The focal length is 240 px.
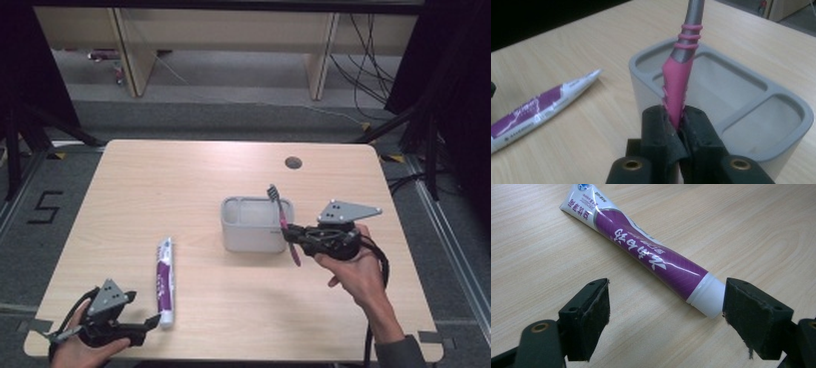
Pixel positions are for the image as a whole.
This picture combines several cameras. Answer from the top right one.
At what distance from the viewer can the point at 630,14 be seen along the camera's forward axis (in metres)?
0.554

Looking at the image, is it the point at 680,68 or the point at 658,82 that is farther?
the point at 658,82

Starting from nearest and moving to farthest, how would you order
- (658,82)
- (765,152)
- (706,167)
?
(706,167)
(765,152)
(658,82)

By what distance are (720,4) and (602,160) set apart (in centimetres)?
44.9

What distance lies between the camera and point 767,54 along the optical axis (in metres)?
0.415

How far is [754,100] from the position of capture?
0.599 ft

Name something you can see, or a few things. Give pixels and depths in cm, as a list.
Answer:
- holder (759, 137): 17.9 cm
- toothbrush (678, 80): 9.3 cm

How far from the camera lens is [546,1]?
0.732 metres

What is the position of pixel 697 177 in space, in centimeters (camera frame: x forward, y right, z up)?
(7.5, 1.4, -2.7)

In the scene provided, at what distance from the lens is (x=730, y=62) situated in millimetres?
218

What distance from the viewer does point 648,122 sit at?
0.088m

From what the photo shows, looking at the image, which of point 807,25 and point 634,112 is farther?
point 807,25

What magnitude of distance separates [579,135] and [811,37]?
0.430 m

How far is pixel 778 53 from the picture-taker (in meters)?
0.416

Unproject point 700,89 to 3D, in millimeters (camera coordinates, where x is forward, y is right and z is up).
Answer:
(263, 50, 3)

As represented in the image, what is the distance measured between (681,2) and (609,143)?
16.16 inches

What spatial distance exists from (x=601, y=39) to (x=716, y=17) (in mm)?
244

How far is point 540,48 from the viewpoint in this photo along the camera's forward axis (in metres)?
0.476
